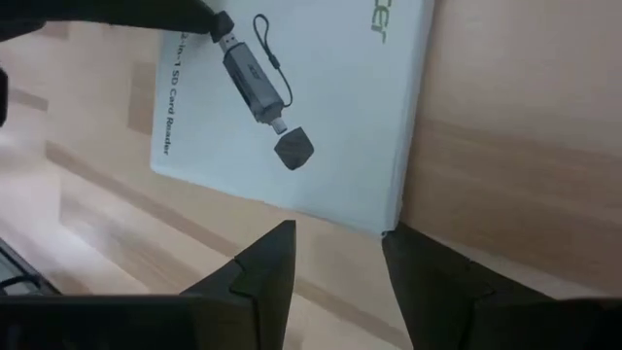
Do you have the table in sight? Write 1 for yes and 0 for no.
1
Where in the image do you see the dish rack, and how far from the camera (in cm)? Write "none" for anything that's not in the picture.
none
